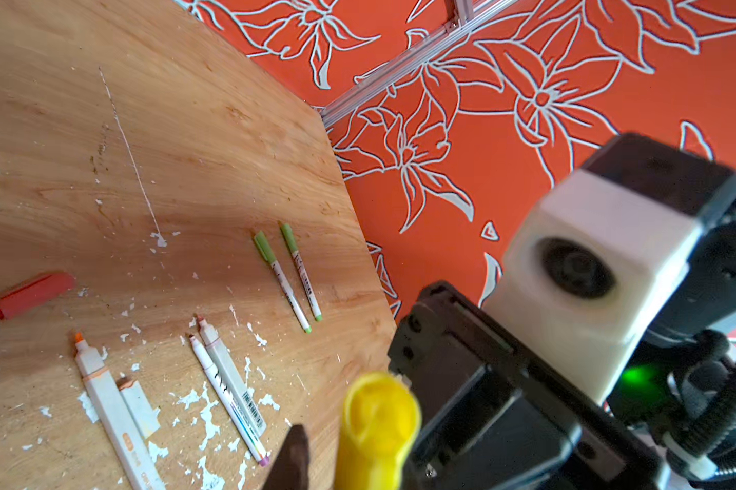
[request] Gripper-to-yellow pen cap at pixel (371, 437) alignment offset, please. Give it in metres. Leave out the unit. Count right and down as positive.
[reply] (+0.006, -0.038)
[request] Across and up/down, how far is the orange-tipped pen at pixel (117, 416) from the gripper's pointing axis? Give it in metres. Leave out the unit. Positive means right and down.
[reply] (-0.142, +0.111)
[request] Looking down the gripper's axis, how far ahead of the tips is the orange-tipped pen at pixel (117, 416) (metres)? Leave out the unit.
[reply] 0.097
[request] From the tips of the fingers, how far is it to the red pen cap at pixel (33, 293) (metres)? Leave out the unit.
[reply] 0.225
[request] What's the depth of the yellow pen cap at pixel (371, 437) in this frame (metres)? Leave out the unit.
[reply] 0.054
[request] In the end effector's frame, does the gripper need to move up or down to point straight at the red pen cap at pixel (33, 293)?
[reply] down
